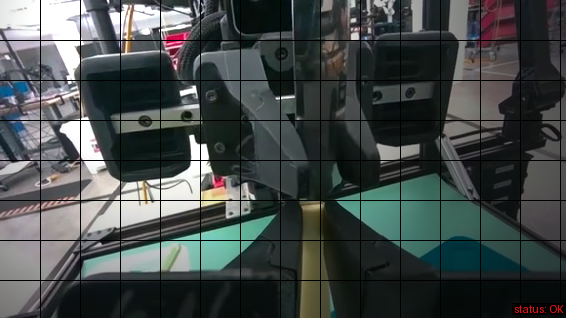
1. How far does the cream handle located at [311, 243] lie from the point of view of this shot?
3.9 inches
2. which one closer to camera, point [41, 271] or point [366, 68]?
Point [366, 68]
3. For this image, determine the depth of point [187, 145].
6.2 inches
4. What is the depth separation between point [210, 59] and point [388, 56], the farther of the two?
1.1 inches
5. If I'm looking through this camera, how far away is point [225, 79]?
4.7 inches
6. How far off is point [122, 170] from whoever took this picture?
5.8 inches
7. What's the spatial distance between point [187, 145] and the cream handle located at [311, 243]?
3.7 inches
